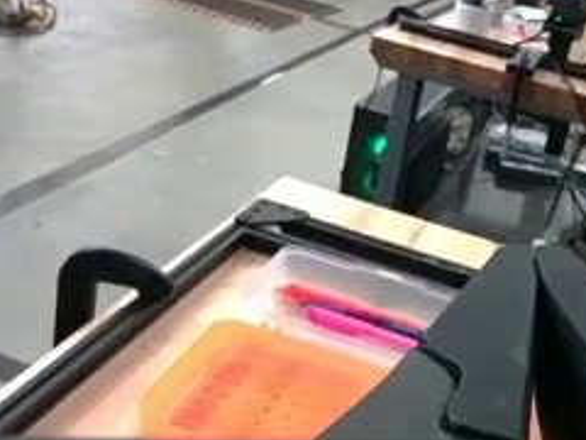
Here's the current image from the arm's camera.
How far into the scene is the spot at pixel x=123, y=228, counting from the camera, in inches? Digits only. 108.5
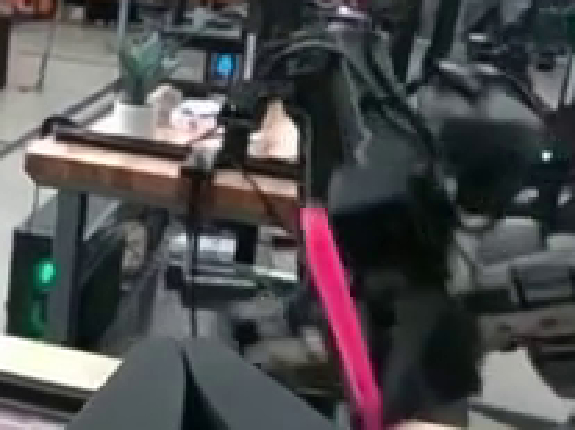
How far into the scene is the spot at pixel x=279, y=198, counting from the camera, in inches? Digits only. 72.4
